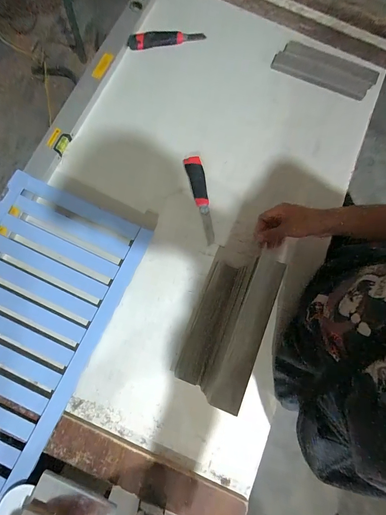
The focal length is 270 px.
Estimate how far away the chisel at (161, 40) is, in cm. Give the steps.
Edges: (126, 44), (203, 33)
True size: about 20.0 cm
Apparent size = sqrt((203 - 126)^2 + (44 - 33)^2) = 78 px
Distance from the camera = focal length * true size / apparent size = 270 * 20.0 / 78 = 69.2 cm
